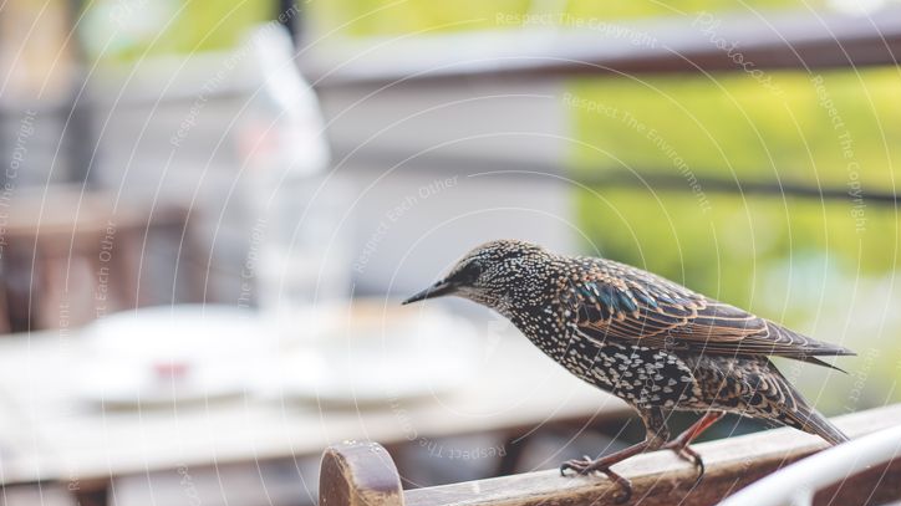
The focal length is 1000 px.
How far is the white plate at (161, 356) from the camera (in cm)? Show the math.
Edges: (79, 363), (269, 349)
True size ≈ 23.5 cm
Size in the image = sqrt((269 - 79)^2 + (363 - 349)^2) = 191 px
Depth = focal length * true size / size in the image = 1000 * 23.5 / 191 = 123.0 cm
